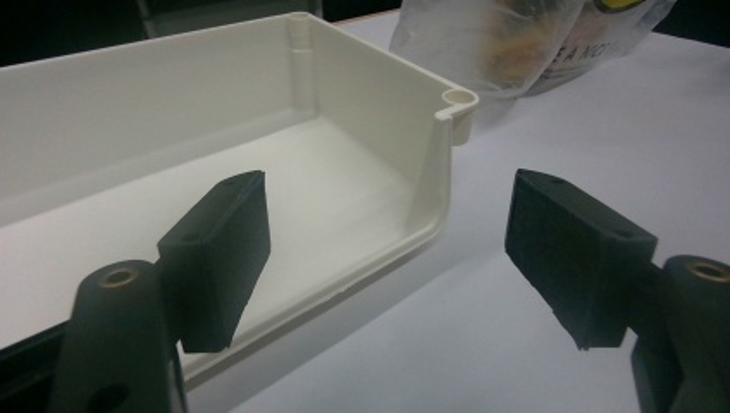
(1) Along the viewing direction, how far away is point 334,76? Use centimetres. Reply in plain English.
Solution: Roughly 29 cm from the viewpoint.
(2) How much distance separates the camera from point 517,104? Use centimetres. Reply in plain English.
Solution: 36 cm.
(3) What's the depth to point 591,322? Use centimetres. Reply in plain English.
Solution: The camera is 8 cm from point 591,322.
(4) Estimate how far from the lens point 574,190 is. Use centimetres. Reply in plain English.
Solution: Roughly 9 cm.
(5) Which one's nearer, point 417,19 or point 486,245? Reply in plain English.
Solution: Should be point 486,245.
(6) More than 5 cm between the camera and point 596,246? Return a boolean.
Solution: True
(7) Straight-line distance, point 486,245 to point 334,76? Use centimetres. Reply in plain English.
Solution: Around 17 cm, point to point.
